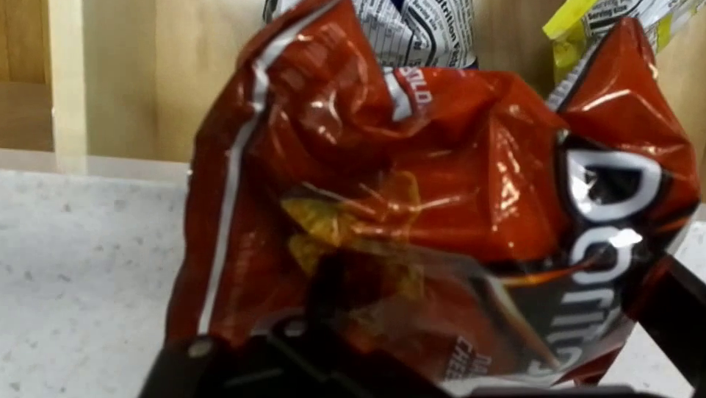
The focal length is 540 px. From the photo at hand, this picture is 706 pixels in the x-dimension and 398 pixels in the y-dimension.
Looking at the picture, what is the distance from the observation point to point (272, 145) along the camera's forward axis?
0.12m

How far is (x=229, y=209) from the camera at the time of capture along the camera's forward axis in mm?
131

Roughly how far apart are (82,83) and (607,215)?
0.21m

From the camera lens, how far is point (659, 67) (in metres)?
0.32

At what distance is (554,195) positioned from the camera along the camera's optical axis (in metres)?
0.12

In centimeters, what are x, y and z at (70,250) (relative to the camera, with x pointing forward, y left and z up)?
(17.8, 9.0, -1.7)

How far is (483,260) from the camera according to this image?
115 mm

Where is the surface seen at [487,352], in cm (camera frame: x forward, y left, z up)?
(13.3, -3.4, -3.9)

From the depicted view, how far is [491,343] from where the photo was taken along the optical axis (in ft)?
0.43

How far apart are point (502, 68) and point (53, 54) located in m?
0.23

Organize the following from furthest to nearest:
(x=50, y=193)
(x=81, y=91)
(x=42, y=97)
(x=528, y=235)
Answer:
(x=42, y=97) → (x=81, y=91) → (x=50, y=193) → (x=528, y=235)

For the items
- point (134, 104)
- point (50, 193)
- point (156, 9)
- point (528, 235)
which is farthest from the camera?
point (156, 9)

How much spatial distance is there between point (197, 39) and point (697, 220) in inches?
10.43

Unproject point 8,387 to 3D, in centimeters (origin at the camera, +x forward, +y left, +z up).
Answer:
(18.9, 11.6, -6.4)

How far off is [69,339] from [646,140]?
185 millimetres

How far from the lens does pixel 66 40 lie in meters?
0.23

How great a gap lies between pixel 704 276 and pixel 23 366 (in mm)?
240

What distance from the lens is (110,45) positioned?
0.824 ft

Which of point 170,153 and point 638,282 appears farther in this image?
point 170,153

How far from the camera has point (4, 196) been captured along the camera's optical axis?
0.17 metres

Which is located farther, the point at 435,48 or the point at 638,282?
the point at 435,48

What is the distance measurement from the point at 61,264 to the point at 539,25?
27.5cm

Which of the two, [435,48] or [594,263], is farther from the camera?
[435,48]
